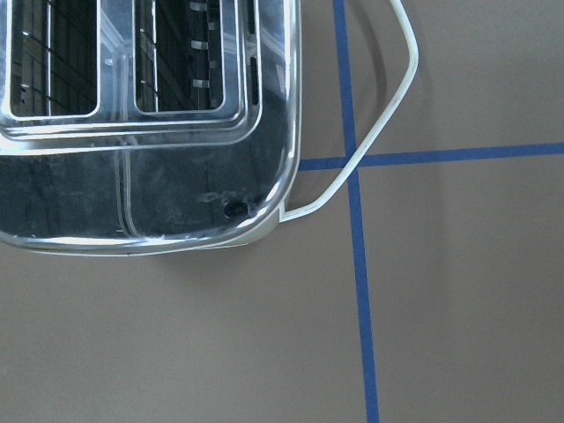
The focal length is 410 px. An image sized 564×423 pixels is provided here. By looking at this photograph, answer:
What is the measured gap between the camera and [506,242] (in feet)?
1.138

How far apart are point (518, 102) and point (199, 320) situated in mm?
332

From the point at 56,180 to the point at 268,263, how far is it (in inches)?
8.00

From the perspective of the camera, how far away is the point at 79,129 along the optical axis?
17.0cm

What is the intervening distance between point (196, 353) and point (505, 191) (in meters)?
0.295

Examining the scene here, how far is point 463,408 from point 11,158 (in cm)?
36.2

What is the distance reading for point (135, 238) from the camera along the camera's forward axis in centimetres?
17.0

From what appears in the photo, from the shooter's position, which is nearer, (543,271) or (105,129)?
(105,129)

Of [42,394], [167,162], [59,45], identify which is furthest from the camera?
[42,394]

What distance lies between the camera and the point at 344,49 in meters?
0.360

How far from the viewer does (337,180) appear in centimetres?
34.6

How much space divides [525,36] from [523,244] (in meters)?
0.184

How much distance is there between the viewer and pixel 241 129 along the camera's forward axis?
0.562 ft

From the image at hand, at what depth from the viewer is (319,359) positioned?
340 millimetres

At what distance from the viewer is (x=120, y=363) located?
0.340 metres

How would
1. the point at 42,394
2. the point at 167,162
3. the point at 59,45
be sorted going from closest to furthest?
the point at 167,162, the point at 59,45, the point at 42,394

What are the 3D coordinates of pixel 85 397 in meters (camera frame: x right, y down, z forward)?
(-0.162, 0.153, 0.338)

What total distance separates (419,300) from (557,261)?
4.82 inches

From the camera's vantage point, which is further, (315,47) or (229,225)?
(315,47)

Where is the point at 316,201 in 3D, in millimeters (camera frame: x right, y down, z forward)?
(29, -10, 345)

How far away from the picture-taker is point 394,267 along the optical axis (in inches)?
13.60

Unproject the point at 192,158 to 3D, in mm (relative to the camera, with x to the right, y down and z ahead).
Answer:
(-37, -23, 169)

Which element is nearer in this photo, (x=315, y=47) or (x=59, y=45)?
(x=59, y=45)
